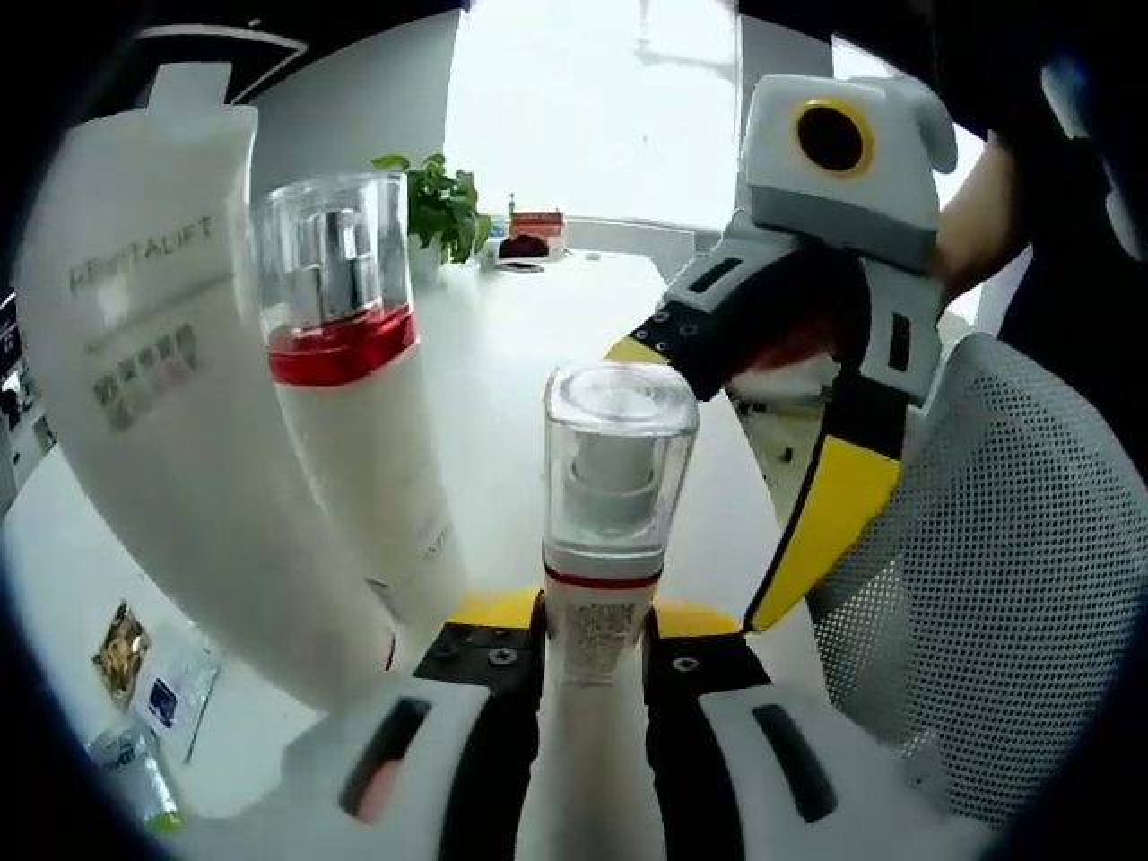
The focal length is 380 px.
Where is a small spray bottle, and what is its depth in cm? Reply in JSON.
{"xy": [619, 420], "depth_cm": 6.6}
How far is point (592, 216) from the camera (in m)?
2.04
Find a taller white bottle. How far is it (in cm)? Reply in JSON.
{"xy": [332, 234], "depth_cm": 6.6}
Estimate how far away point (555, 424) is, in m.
0.07
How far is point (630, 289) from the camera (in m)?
0.81
